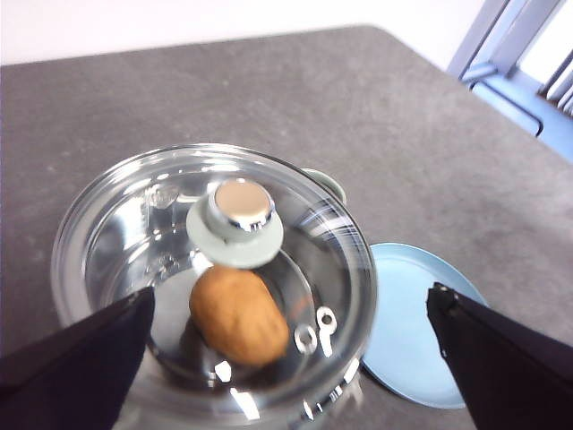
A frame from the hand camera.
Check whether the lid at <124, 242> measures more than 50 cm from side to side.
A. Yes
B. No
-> B
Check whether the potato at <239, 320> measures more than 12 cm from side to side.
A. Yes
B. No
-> B
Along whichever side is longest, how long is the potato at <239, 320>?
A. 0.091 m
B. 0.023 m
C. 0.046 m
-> A
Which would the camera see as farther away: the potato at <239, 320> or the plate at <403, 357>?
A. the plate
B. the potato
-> A
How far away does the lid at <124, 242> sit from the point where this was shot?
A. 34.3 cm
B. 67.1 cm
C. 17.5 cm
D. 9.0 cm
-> A
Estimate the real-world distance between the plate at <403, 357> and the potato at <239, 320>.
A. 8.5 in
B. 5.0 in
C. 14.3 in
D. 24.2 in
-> A
